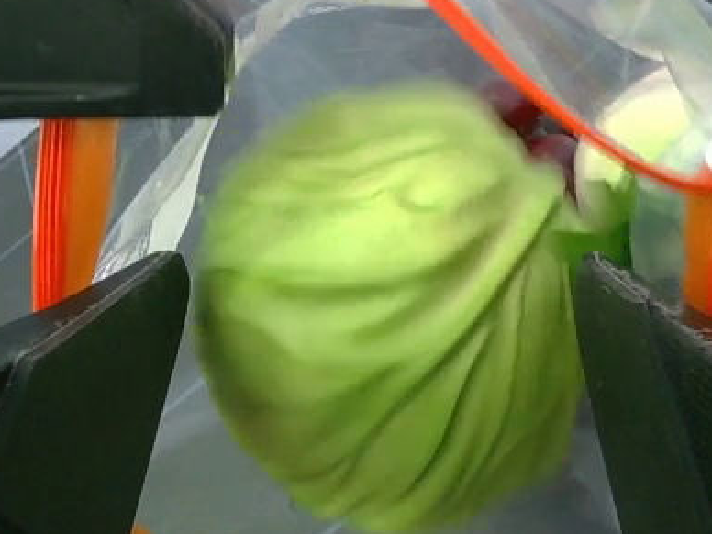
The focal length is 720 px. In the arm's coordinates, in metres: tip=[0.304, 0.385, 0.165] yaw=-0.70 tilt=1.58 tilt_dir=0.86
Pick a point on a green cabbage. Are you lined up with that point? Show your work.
Green cabbage: pixel (386, 323)
Going straight down, the gripper lands at: (374, 278)
Gap right in the image ≈ 0.007 m
Gap up in the image ≈ -0.016 m
Image right, in the arm's axes = (cos(yaw), sin(yaw)) = (cos(-0.70), sin(-0.70)) = (0.765, -0.644)
Image up, in the arm's axes = (-sin(yaw), cos(yaw)) = (0.644, 0.765)
Move = gap right × image right + gap up × image up = 0.007 × (0.765, -0.644) + (-0.016) × (0.644, 0.765) = (-0.005, -0.017) m
Target = tip + move = (0.304, 0.385) + (-0.005, -0.017) = (0.299, 0.368) m
Distance to move = √((-0.005)² + (-0.017)²) = 0.018 m
Lined up (within 0.02 m)? 0.018 < 0.02, so yes
